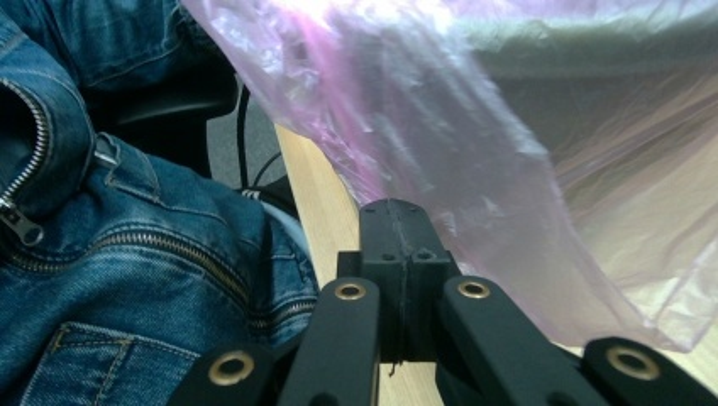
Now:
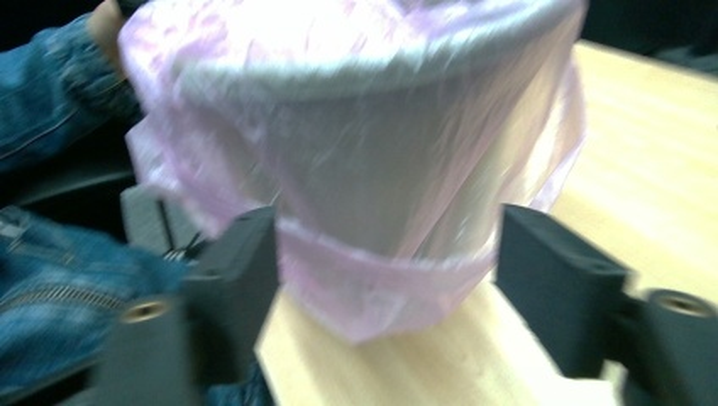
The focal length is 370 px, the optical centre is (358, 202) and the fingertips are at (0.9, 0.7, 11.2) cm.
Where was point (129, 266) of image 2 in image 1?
[211, 206]
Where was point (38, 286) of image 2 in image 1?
[130, 225]
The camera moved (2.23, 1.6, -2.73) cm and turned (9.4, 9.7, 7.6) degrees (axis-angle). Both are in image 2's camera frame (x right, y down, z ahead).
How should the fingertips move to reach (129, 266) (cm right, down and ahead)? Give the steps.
Match in image 1: (211, 206)
Lens distortion: small
Corrected for the turn = (211, 206) rotated by (-9.4, -9.7, -7.6) degrees = (135, 297)
Parallax in y = 297 - 266 = 31 px
Pixels from centre = 297 - 202 = 95 px
Depth = (focal length * move down - pixels from centre * move ahead) / parallax = (370 * 1.6 - 95 * (-2.73)) / 31 = (592 - (-259.35)) / 31 = 851.35 / 31 = 27.5 cm
Right of the camera: about -17.2 cm
Down from the camera: about 4.8 cm
From the fingertips = (right, down, depth) - fingertips = (-17.2, 4.8, 27.5) - (0.9, 0.7, 11.2) = (-18.1, 4.1, 16.3) cm
Would the fingertips close on that exact spot? no
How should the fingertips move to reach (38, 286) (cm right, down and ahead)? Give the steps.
Match in image 1: (130, 225)
Lens distortion: small
Corrected for the turn = (130, 225) rotated by (-9.4, -9.7, -7.6) degrees = (33, 335)
Parallax in y = 335 - 286 = 49 px
Pixels from centre = 335 - 202 = 133 px
Depth = (focal length * move down - pixels from centre * move ahead) / parallax = (370 * 1.6 - 133 * (-2.73)) / 49 = (592 - (-363.09)) / 49 = 955.09 / 49 = 19.5 cm
Right of the camera: about -17.1 cm
Down from the camera: about 4.5 cm
From the fingertips = (right, down, depth) - fingertips = (-17.1, 4.5, 19.5) - (0.9, 0.7, 11.2) = (-18.0, 3.8, 8.3) cm
Would the fingertips close on that exact spot? no
